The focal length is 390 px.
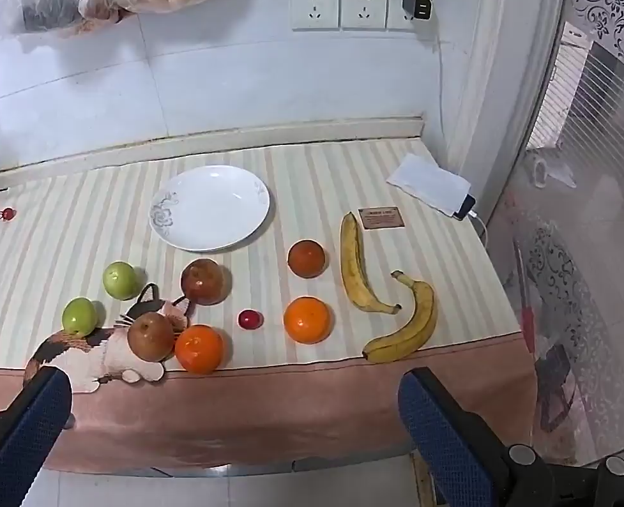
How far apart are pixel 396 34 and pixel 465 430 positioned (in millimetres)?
750

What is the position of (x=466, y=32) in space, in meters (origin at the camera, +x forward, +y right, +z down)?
(0.634, 0.318, -0.415)

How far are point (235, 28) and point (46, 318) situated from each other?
1.953ft

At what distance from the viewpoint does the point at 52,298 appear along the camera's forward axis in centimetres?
55.0

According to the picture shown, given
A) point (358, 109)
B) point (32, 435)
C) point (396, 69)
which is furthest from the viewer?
point (358, 109)

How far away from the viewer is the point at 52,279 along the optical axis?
0.576 meters

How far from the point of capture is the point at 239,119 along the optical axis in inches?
29.99

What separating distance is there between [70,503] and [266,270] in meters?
1.103

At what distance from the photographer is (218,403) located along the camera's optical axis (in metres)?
0.472

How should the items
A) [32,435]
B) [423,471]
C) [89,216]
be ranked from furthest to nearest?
[423,471] > [89,216] > [32,435]

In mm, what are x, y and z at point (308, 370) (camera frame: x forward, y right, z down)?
(509, -1, 153)

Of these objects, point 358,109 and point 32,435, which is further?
point 358,109

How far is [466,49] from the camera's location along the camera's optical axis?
0.648 metres

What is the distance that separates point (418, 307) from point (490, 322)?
13.2 cm

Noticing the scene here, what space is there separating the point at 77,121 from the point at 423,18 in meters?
0.701

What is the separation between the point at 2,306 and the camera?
530 millimetres

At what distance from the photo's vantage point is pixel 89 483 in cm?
98.1

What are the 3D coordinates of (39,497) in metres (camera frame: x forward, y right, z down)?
(0.906, -0.874, 0.849)

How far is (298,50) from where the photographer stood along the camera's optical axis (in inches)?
26.23

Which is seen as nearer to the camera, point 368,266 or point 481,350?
point 481,350

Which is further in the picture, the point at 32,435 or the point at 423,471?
the point at 423,471

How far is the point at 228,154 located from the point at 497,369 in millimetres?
639

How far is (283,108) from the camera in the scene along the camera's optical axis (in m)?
0.761
